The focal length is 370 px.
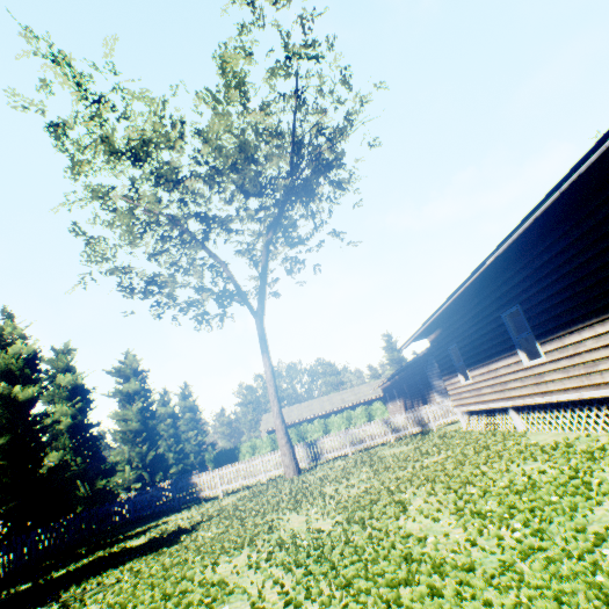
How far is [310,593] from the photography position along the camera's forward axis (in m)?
4.71

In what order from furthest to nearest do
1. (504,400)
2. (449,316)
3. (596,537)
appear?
1. (449,316)
2. (504,400)
3. (596,537)

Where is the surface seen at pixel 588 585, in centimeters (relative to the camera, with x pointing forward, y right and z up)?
(314, 247, -244)

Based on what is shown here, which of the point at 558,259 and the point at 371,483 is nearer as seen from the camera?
the point at 558,259

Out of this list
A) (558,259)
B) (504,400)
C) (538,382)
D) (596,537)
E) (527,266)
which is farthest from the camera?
(504,400)

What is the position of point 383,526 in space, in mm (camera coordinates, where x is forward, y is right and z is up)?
(6561, 1421, -3980)

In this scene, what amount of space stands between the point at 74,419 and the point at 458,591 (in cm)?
2766

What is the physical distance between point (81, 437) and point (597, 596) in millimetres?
28572

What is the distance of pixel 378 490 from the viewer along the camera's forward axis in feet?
30.9

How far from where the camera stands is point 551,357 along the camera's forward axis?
907cm

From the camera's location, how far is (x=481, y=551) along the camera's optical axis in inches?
177

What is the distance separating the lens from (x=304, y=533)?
7.68 metres

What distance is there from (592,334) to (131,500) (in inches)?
884

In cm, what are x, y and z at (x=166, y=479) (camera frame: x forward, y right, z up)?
(3327, -1233, -1576)

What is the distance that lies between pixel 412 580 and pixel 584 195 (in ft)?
22.2

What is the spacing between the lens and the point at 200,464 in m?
46.0

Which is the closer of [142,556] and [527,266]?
[527,266]

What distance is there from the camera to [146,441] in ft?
110

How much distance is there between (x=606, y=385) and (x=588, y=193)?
402cm

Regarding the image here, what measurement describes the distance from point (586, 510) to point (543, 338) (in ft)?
17.7

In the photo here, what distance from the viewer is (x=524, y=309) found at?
9.59 metres

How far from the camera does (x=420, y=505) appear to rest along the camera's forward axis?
22.8 ft

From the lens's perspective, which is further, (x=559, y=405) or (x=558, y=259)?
(x=559, y=405)
